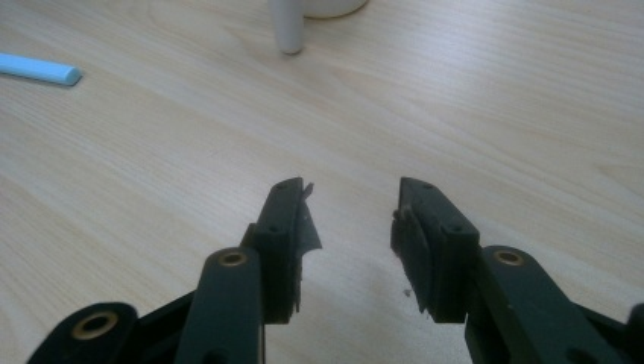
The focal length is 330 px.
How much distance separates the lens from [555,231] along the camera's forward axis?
140 millimetres

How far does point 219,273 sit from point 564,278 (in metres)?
0.135

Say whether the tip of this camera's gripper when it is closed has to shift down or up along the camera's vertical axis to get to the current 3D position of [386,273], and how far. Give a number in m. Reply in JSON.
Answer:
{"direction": "down", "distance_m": 0.031}

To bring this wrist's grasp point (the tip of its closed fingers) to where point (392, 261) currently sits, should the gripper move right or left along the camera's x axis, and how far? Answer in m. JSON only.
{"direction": "right", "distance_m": 0.021}

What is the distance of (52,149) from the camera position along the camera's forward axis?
0.175 meters

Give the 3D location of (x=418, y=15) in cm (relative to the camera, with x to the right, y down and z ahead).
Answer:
(6.5, -11.1, 22.0)

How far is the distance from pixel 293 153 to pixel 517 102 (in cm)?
12.3

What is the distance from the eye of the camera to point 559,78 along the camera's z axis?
18.4 centimetres

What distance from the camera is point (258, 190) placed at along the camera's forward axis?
0.515 feet

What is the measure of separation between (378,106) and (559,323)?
0.468ft

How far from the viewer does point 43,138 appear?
179 millimetres

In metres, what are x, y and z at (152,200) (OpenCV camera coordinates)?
(-0.080, 0.009, 0.156)

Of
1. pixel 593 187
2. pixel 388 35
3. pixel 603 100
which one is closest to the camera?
pixel 593 187

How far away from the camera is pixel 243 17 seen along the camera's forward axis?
0.227 meters

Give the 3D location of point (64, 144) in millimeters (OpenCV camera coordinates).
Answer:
(-138, -20, 176)

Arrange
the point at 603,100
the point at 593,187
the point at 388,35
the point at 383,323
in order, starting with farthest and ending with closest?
the point at 388,35, the point at 603,100, the point at 593,187, the point at 383,323

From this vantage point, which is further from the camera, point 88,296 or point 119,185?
point 119,185

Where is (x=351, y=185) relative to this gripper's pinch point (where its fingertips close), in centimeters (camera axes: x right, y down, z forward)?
(0.5, -0.5, 4.3)

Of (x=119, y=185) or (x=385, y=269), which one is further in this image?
(x=119, y=185)

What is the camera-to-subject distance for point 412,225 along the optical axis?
92 millimetres

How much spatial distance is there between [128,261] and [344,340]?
0.318ft

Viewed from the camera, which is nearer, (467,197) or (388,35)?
(467,197)

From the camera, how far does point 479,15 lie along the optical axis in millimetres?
217

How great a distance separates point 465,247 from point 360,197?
0.266ft

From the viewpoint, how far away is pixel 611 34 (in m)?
0.202

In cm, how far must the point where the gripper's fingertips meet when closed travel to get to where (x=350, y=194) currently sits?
4.1

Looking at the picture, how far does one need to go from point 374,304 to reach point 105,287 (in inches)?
4.36
